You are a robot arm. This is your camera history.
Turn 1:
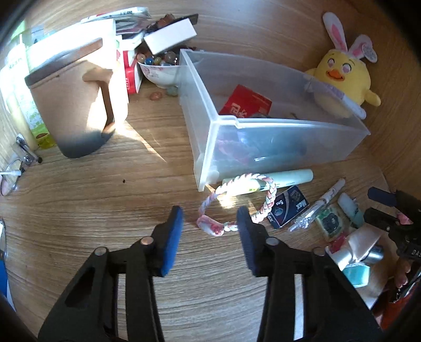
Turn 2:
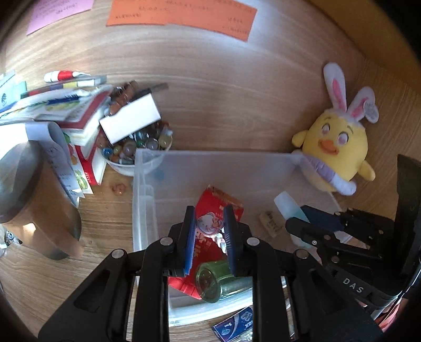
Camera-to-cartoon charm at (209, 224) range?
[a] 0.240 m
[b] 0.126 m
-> b
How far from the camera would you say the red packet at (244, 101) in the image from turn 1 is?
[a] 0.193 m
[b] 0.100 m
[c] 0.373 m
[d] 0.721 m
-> a
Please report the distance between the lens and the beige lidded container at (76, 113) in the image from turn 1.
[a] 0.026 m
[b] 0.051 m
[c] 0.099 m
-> c
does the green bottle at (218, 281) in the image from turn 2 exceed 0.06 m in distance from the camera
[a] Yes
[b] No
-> a
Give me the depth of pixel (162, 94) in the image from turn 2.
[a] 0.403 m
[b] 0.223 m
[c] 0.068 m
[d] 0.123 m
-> b
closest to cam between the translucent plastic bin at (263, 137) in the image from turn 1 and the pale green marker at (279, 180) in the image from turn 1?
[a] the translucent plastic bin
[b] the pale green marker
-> a
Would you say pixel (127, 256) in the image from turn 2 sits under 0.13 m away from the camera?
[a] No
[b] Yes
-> b
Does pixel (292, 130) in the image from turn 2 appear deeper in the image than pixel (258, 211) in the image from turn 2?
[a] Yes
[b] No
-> a
